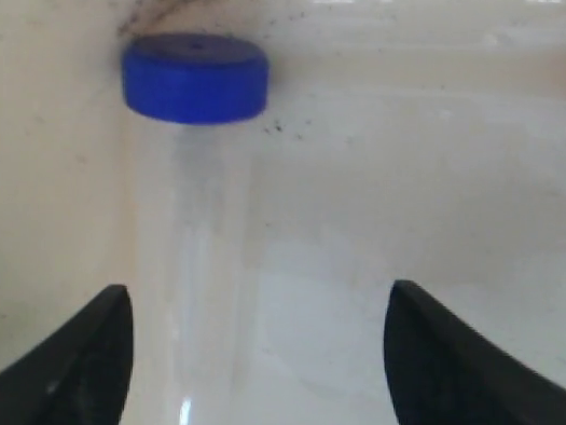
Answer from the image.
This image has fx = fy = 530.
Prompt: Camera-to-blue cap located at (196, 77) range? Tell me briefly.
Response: Depth: 10.8 cm.

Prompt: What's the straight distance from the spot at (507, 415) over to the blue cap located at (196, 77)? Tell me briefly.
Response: They're about 8.0 cm apart.

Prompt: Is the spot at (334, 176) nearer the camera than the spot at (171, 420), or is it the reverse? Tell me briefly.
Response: Closer: the spot at (334, 176)

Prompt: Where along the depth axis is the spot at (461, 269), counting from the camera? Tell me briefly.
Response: Around 13.8 cm.

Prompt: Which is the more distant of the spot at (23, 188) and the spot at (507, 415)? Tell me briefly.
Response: I think the spot at (23, 188).

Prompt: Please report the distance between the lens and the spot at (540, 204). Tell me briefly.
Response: Maybe 12.8 cm.

